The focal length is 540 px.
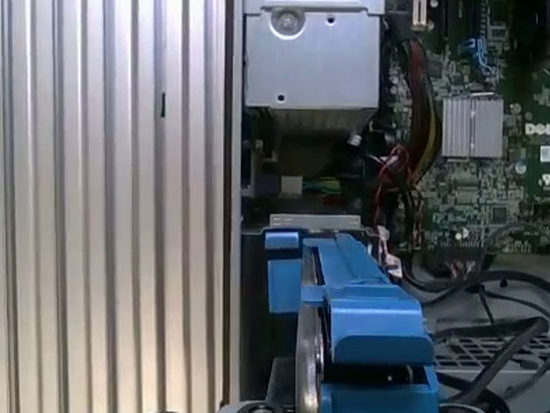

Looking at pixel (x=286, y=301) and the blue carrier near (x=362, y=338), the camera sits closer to the blue carrier near (x=362, y=338).
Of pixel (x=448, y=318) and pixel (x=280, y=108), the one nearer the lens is pixel (x=280, y=108).
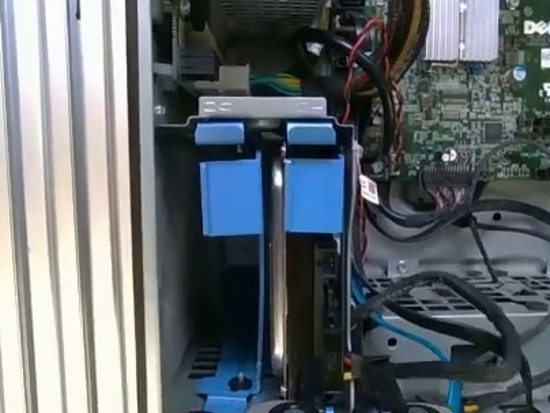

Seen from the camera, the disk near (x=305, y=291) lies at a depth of 20.0cm.
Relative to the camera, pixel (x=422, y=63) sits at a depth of 32.0cm.
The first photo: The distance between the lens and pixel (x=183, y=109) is 42.1cm.
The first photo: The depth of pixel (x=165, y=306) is 42.4cm.
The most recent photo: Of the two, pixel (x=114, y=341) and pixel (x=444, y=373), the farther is pixel (x=114, y=341).
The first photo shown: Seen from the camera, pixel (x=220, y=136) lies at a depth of 41.9cm.
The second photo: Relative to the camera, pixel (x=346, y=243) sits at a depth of 19.9cm.
